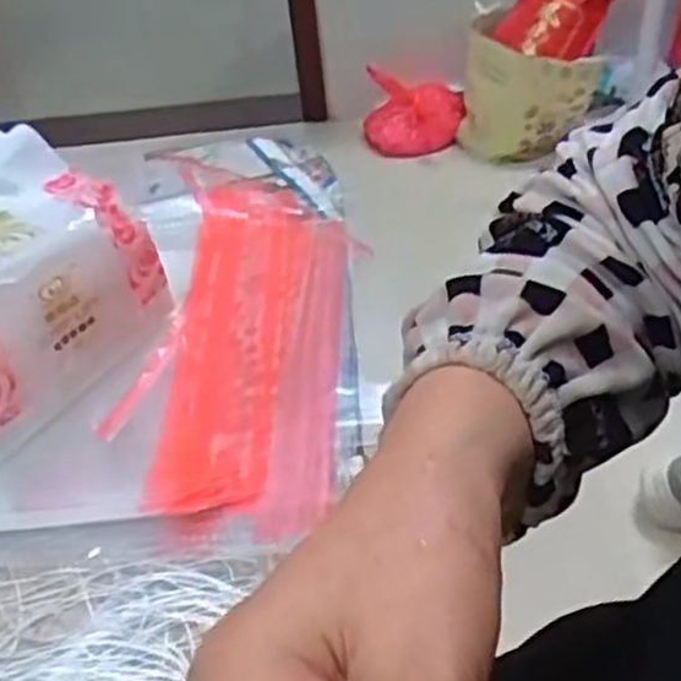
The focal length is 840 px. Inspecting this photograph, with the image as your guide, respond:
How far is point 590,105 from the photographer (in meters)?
1.99

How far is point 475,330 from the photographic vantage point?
279 mm

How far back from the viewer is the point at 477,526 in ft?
0.69

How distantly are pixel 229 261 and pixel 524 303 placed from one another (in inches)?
10.99

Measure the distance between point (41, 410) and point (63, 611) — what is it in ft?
0.33

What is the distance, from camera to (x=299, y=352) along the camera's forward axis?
1.513ft

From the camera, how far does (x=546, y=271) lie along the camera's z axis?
30.7cm

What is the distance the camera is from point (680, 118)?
0.952 ft

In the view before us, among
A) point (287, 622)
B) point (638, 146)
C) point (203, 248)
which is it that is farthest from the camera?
point (203, 248)

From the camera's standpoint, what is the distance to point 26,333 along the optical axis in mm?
404

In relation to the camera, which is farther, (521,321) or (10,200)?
(10,200)

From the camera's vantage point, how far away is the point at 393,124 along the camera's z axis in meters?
2.11

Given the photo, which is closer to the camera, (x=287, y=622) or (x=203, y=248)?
(x=287, y=622)

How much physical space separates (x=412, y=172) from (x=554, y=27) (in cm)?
47.4

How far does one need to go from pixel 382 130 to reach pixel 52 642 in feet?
6.22

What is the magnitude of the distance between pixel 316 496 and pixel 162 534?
70 mm

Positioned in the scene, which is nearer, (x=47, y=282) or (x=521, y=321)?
(x=521, y=321)

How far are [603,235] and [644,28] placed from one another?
1.81m

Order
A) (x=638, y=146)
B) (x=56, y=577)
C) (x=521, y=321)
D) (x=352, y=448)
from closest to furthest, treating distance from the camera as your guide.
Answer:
(x=521, y=321)
(x=638, y=146)
(x=56, y=577)
(x=352, y=448)

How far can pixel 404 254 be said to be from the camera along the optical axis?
188.5cm

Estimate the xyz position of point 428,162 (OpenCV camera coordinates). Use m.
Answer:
(0.216, -0.439, 2.051)

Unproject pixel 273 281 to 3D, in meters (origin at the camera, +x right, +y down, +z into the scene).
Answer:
(-0.041, -0.037, 0.525)

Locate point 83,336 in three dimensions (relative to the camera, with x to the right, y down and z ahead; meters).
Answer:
(-0.130, -0.003, 0.434)
